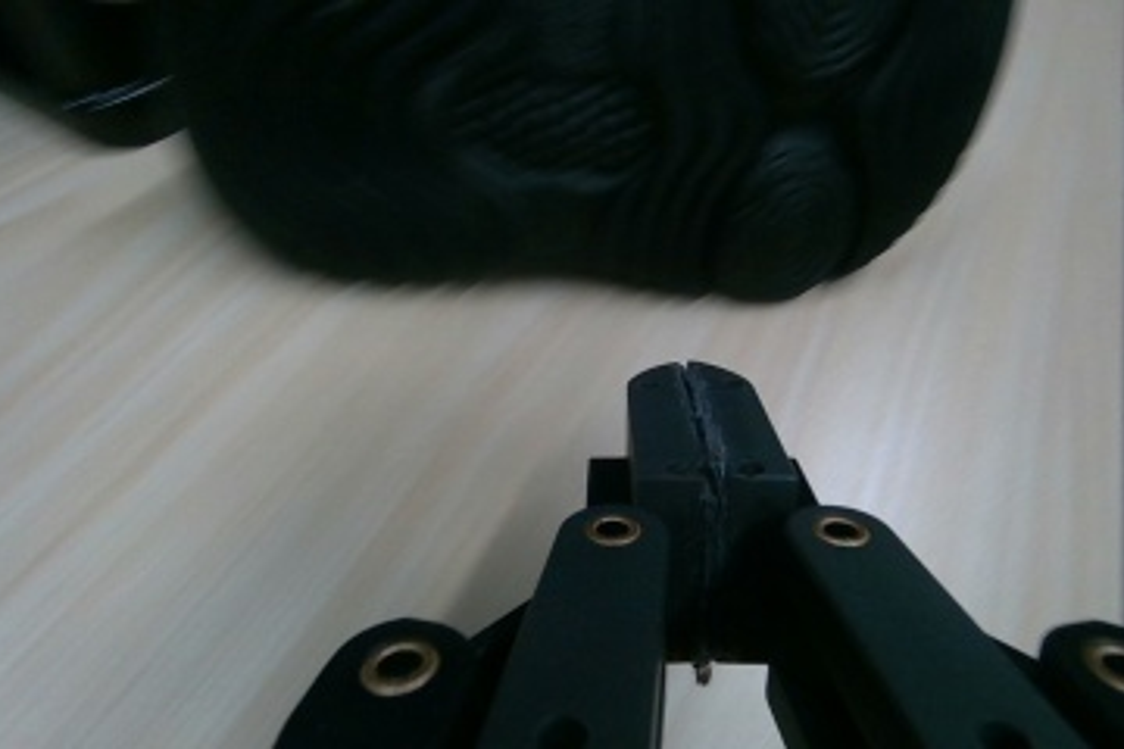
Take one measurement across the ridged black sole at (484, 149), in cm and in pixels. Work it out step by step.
True size ≈ 16.9 cm
Opposite edges: (198, 149), (960, 149)
Size in pixels = 960 − 198 = 762 px
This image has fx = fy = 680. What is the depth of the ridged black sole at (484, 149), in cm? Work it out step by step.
Distance from the camera = focal length × true size / size in pixels = 680 × 16.9 / 762 = 15.1 cm
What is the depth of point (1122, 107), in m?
0.272
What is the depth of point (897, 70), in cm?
13.7
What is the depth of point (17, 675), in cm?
11.2
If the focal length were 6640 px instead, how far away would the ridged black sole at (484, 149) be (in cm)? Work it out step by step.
Distance from the camera = focal length × true size / size in pixels = 6640 × 16.9 / 762 = 147.3 cm
